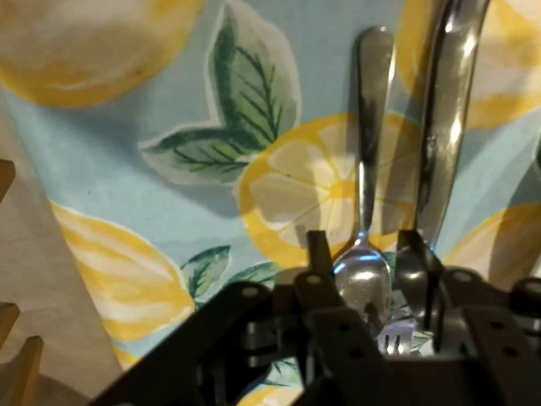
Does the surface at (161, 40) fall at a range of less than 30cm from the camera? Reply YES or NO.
YES
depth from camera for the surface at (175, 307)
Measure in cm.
18.8
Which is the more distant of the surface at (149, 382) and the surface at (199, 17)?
surface at (199, 17)
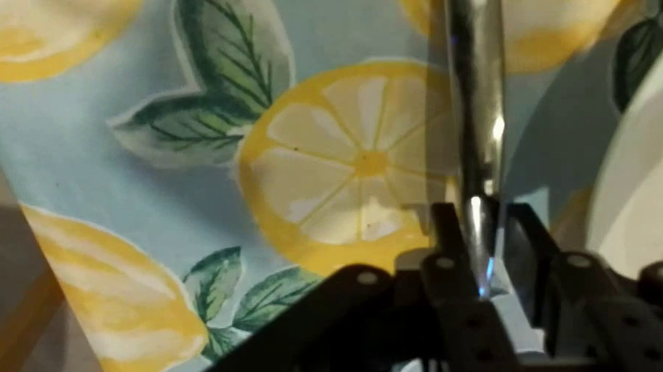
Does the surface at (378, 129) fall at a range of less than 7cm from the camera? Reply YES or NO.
NO
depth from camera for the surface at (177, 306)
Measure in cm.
18.4
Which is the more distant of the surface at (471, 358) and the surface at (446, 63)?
surface at (446, 63)
